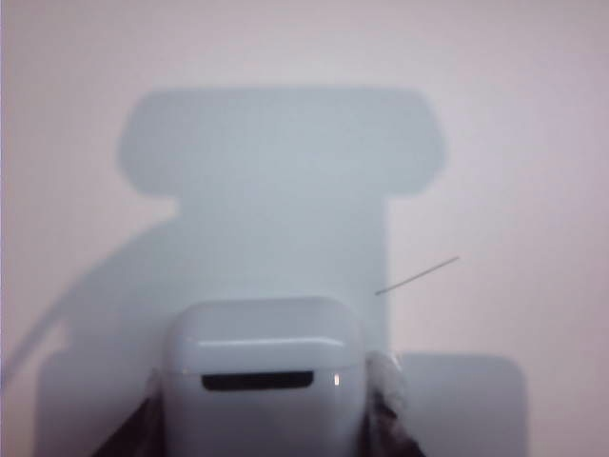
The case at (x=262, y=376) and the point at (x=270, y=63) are 7.9 centimeters apart.
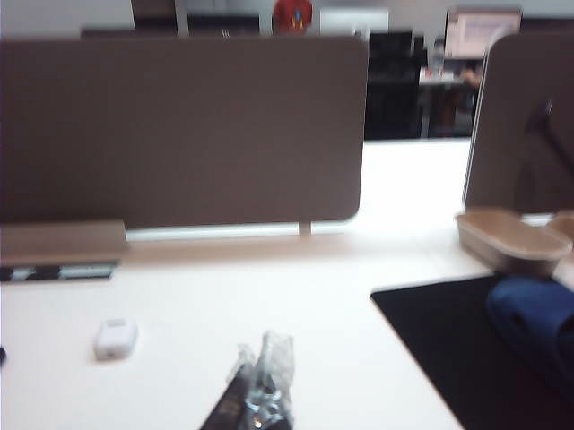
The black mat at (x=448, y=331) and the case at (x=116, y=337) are 40.4 centimeters apart.
